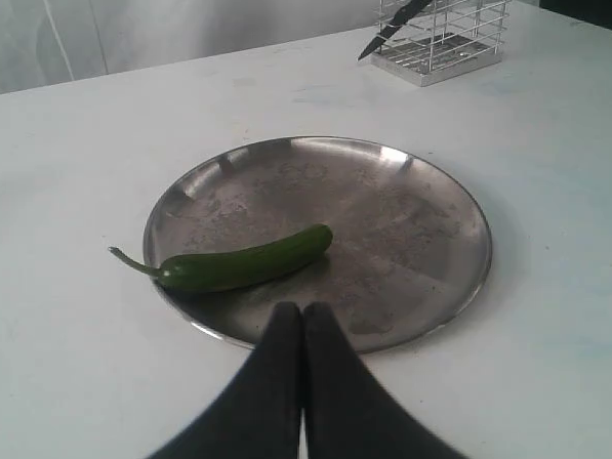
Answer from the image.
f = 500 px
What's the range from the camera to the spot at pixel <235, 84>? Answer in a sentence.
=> From where the picture was taken, the spot at pixel <235, 84> is about 65.2 cm away.
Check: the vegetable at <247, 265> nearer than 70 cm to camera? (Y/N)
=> Y.
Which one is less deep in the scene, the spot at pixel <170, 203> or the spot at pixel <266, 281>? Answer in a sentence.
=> Looking at the spot at pixel <170, 203> and the spot at pixel <266, 281>, what sits nearer the lens is the spot at pixel <266, 281>.
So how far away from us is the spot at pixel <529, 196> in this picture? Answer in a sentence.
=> The z-distance from the camera to the spot at pixel <529, 196> is 44.0 cm.
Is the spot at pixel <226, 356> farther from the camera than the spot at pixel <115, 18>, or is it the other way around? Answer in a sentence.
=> Comparing the spot at pixel <115, 18> and the spot at pixel <226, 356>, the more distant object is the spot at pixel <115, 18>.
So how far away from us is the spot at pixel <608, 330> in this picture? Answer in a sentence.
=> The distance from the camera to the spot at pixel <608, 330> is 32.1 cm.
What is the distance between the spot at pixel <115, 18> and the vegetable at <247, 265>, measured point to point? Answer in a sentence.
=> Measured in 3D, the distance from the spot at pixel <115, 18> to the vegetable at <247, 265> is 52.9 cm.
